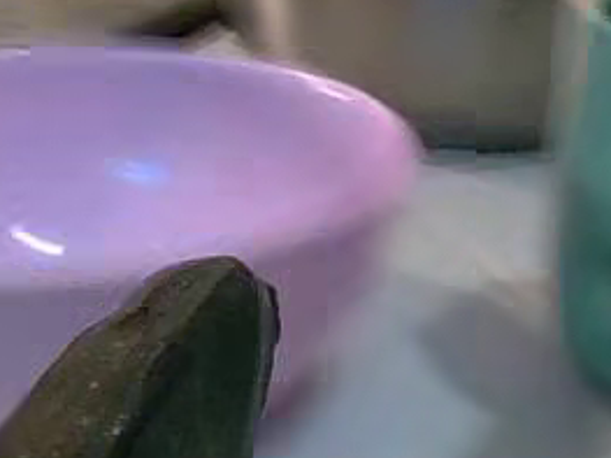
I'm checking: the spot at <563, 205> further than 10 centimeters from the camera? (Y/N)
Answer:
Y.
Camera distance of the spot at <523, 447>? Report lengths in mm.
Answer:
213 millimeters.
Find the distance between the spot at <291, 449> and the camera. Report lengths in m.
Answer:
0.216 meters.
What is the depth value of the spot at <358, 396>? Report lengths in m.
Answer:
0.233 meters.
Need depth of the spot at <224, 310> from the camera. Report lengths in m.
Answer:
0.089 meters.
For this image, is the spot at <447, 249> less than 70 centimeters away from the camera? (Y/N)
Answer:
Y.
